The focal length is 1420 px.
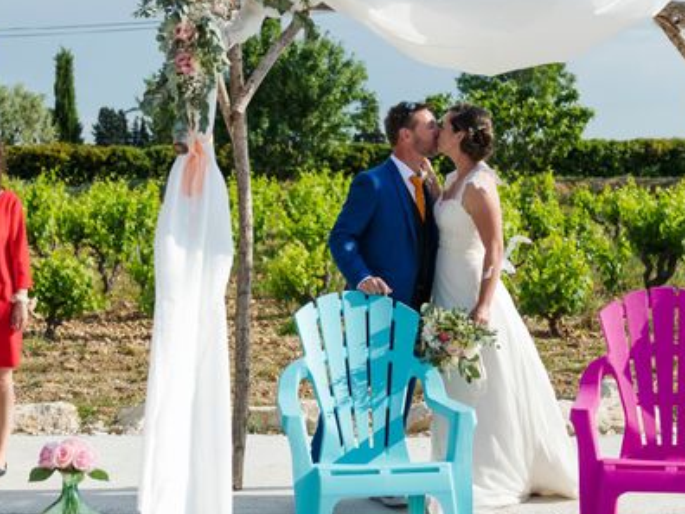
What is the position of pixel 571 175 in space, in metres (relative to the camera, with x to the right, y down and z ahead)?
(5.24, -1.86, 32.78)

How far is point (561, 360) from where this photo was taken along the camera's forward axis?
36.8ft

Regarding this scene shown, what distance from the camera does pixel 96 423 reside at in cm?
889

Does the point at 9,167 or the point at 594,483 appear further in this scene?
the point at 9,167

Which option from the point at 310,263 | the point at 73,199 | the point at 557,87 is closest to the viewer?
the point at 310,263

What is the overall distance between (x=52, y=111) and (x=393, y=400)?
52282 mm

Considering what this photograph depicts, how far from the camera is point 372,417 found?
239 inches

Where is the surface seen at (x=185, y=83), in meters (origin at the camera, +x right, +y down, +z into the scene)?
(-0.59, -0.65, 5.30)

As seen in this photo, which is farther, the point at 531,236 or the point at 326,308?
the point at 531,236

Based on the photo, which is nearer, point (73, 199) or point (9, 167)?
point (73, 199)

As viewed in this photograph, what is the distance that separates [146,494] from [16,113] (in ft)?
182

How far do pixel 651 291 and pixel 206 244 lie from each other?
2089mm

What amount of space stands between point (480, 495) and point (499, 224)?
4.02 feet

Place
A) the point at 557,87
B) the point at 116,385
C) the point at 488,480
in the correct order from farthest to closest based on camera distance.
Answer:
1. the point at 557,87
2. the point at 116,385
3. the point at 488,480

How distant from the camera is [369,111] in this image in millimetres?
44732

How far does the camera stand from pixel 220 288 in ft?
17.4

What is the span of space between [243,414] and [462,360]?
1182mm

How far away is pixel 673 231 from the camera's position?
13624 mm

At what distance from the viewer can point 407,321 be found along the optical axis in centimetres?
614

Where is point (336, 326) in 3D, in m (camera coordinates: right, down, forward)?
(-0.03, 0.30, 6.11)

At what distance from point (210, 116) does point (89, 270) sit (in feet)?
26.6

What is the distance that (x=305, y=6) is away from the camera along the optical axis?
18.7 feet

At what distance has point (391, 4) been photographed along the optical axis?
5.61 meters
